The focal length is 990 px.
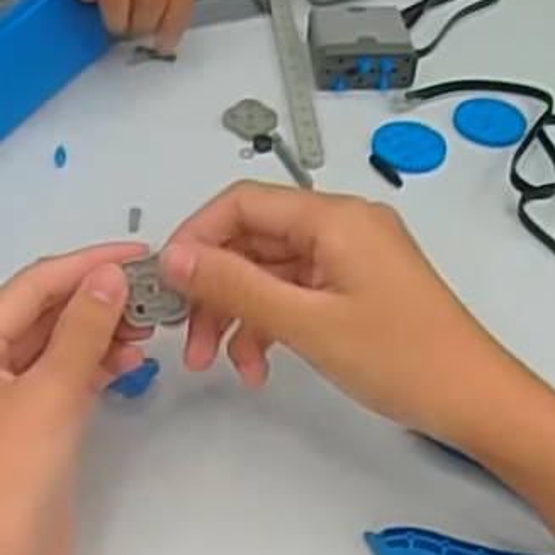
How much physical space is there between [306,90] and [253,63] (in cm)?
3.9

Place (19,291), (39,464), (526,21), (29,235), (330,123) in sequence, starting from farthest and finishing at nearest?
1. (526,21)
2. (330,123)
3. (29,235)
4. (19,291)
5. (39,464)

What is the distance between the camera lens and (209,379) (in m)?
0.425

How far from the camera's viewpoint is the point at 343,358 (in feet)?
1.099

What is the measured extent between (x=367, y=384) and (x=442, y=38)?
12.62 inches

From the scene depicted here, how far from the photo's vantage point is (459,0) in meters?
0.626

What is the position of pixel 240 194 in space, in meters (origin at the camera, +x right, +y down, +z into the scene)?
(-0.014, -0.031, 0.365)

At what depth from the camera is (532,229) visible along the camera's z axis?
0.501 metres

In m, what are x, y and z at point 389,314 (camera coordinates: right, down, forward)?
(0.037, 0.012, 0.333)

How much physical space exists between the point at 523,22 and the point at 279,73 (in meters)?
0.161

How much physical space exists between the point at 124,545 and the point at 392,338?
12.8 cm

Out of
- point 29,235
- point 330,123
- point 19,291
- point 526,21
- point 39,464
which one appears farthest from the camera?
point 526,21

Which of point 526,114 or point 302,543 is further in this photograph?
point 526,114

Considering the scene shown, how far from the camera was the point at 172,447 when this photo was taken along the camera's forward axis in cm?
40.0

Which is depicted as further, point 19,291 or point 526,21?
point 526,21

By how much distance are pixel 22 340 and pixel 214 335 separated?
0.072 meters

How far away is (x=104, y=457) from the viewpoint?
0.391 metres

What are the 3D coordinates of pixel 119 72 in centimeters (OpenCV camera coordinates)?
(-9.1, -11.9, 57.2)

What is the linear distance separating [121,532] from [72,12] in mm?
286

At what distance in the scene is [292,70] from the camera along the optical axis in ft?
1.882

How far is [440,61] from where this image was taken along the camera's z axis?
1.891ft

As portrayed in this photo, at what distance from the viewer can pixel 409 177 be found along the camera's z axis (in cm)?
52.1
